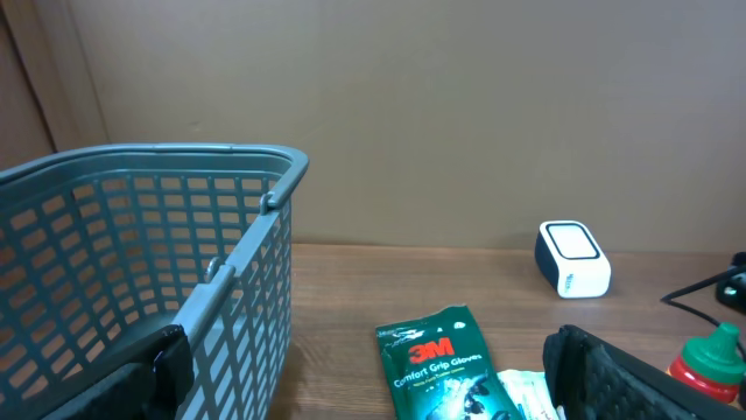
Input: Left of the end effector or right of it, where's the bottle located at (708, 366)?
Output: right
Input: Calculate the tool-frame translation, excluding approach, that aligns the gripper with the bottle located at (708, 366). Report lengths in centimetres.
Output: 28.4cm to the right, 18.7cm down
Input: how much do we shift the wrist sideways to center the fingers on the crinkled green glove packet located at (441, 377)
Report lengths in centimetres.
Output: 8.0cm to the right
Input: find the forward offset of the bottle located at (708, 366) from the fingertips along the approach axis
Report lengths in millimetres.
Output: approximately 157mm
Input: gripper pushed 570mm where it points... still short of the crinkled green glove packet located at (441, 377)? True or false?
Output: false
